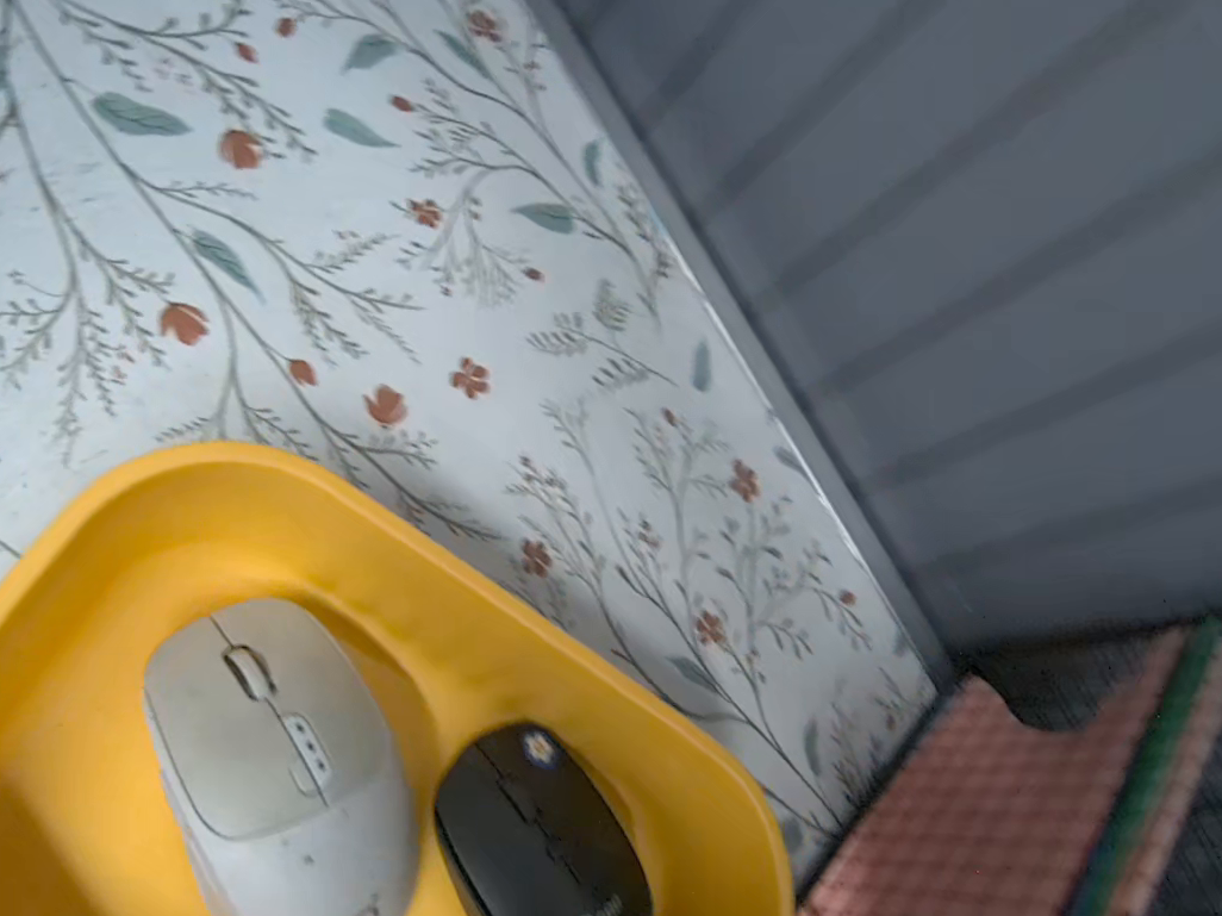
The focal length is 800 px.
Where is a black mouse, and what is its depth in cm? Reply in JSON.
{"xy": [540, 854], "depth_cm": 26.2}
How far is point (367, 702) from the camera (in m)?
0.239
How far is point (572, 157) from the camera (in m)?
0.392
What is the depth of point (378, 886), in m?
0.233
